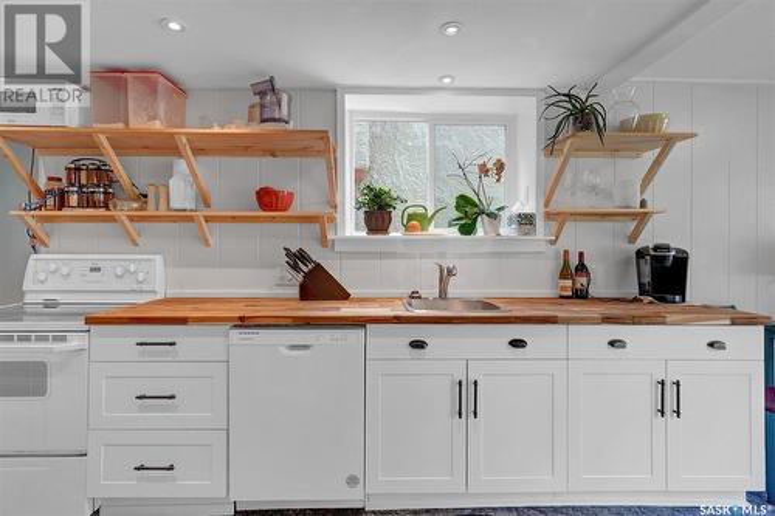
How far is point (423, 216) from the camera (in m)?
2.654
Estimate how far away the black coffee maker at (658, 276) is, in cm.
237.5
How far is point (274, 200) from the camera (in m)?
2.348
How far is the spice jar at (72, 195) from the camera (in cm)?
235.7
